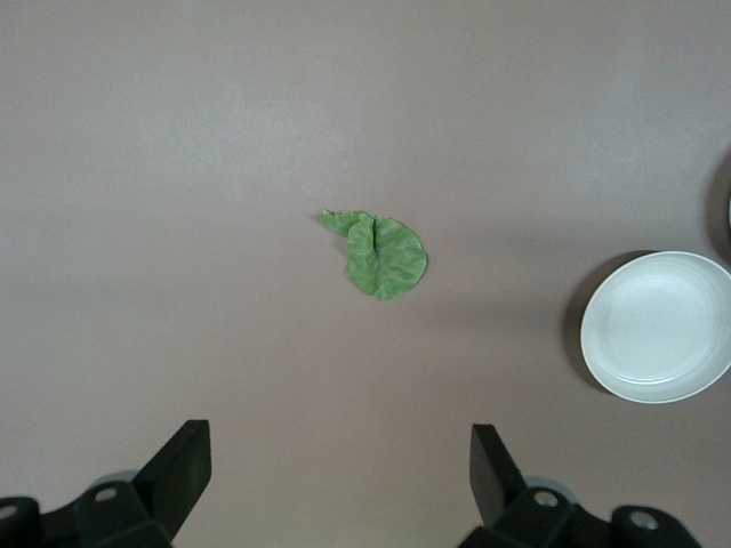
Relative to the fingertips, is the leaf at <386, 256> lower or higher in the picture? higher
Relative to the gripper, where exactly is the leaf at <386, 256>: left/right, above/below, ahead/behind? 1.2 inches to the right, 2.2 inches up, 15.8 inches forward
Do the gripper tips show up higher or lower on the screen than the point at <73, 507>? higher
